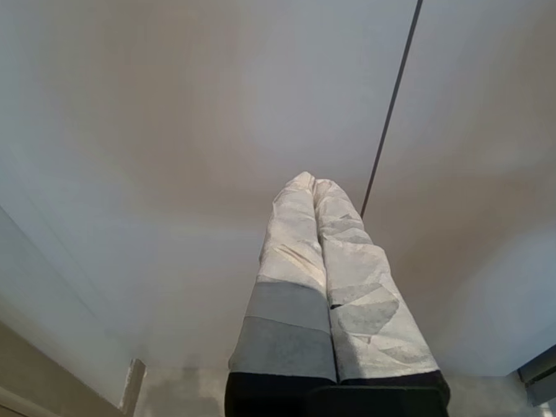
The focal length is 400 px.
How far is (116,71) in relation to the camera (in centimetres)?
37.0

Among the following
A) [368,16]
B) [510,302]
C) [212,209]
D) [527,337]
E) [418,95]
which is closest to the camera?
[368,16]

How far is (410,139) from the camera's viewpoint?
43.8cm

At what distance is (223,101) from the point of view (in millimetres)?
398

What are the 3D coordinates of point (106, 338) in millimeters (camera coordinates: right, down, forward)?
(-373, 283, 869)

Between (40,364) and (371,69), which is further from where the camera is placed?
(40,364)

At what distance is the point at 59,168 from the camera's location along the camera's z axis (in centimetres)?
46.5

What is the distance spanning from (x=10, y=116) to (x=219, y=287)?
16.30 inches

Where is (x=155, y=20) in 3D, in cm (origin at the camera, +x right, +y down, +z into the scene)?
(-10.1, -15.5, 33.4)

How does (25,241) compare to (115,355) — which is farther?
(115,355)

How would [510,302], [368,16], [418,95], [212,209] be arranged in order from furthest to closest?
1. [510,302]
2. [212,209]
3. [418,95]
4. [368,16]

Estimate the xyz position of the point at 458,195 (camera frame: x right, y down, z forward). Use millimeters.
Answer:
(226, -16, 512)

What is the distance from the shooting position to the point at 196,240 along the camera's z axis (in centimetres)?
58.9

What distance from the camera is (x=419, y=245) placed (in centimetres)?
60.2

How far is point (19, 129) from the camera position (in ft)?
1.380

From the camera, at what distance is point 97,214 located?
537mm

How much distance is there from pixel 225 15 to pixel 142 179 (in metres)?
0.228

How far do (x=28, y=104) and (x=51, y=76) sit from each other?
0.048m

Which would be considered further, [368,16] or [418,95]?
[418,95]

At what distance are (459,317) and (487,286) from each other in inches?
5.49

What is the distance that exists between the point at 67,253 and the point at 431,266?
1.868 feet

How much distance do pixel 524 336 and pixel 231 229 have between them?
2.478 feet

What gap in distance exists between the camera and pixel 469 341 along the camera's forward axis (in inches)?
36.40
